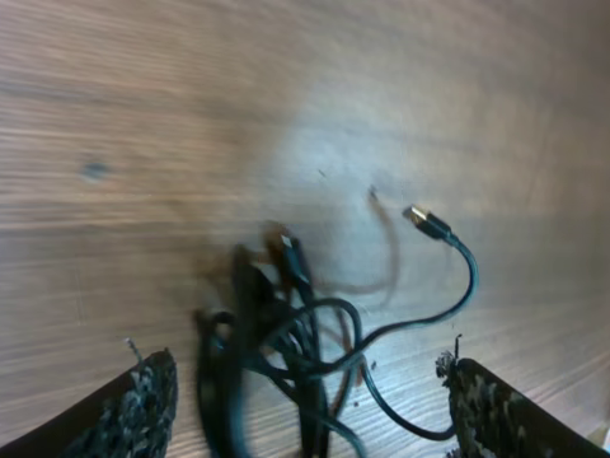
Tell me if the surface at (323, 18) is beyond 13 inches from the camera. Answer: no
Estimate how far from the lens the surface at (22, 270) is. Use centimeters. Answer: about 18 centimeters
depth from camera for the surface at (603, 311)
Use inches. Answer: about 22 inches
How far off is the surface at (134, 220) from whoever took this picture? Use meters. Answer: about 0.19 meters
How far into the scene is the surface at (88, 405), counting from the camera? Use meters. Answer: about 0.07 meters
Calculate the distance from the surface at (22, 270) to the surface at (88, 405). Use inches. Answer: about 5 inches
